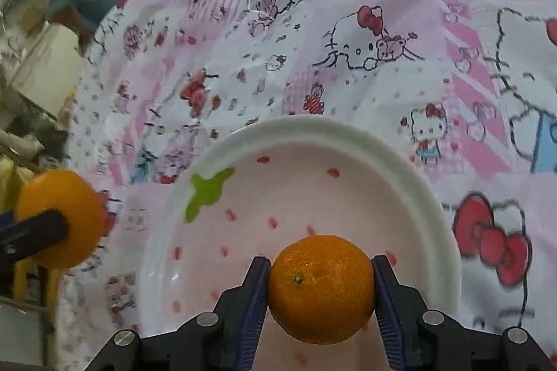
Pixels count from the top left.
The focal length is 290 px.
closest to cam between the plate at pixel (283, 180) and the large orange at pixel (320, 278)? the large orange
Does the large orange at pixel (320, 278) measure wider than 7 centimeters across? no
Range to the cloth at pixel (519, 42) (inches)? 5.7 inches
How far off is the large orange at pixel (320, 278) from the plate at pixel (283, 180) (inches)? 3.6 inches
